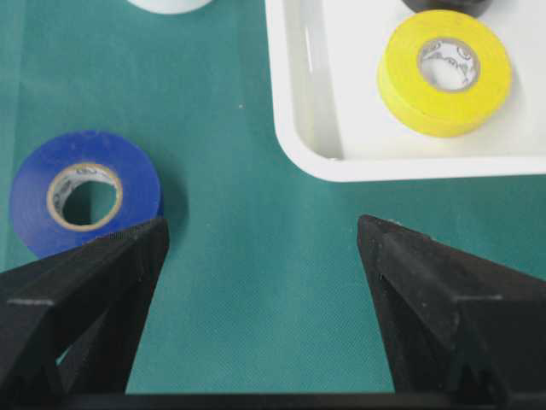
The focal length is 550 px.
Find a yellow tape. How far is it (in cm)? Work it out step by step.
Position in the image: (431, 110)
Edge pixels: (400, 26), (485, 120)
Apparent span = √((485 − 400)² + (120 − 26)²) = 127 px
Physical span ≈ 7.4 cm
Distance from the camera = focal length × physical span / apparent span = 550 × 7.4 / 127 = 32.0 cm
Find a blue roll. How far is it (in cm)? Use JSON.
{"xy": [74, 158], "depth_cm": 28.7}
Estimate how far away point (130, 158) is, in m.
0.290
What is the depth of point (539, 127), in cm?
33.3
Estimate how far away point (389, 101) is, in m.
0.323
